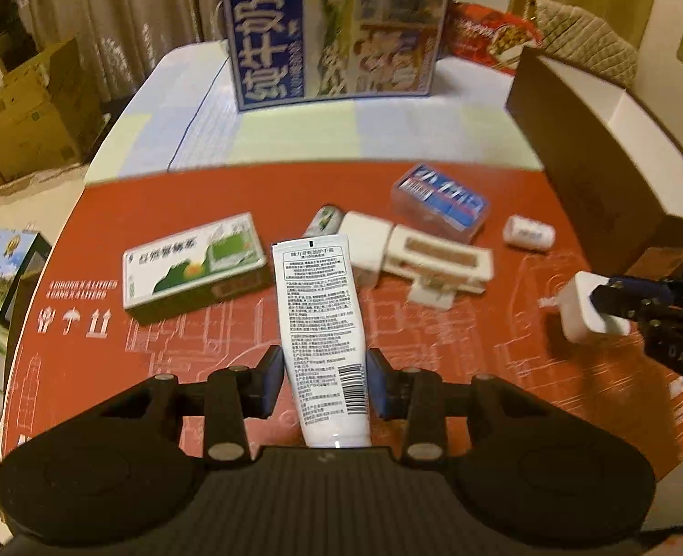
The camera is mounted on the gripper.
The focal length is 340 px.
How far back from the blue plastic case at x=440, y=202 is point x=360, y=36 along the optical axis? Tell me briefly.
I'd say 5.7 centimetres.
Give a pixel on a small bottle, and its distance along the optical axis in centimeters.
x=324, y=220, 27.3 centimetres
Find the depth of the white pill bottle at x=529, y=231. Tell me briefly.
Its depth is about 28.0 centimetres.
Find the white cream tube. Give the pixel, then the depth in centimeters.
x=322, y=329, 16.0 centimetres
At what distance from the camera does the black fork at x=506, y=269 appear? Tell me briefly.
I can't tell, because I don't see any black fork.
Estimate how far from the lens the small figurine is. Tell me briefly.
I don't see any small figurine in this image.
